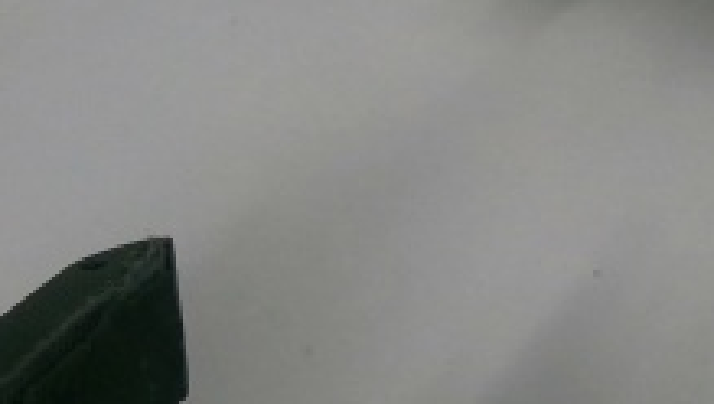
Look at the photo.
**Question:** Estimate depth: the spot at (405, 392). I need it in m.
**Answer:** 0.155 meters

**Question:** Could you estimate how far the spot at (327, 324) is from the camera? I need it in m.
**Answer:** 0.163 meters

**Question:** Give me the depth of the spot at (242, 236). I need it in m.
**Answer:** 0.176 meters

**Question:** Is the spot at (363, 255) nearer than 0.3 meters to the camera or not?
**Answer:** yep

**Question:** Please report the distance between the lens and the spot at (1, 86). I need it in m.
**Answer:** 0.199 meters

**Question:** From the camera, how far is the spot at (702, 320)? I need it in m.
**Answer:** 0.166 meters

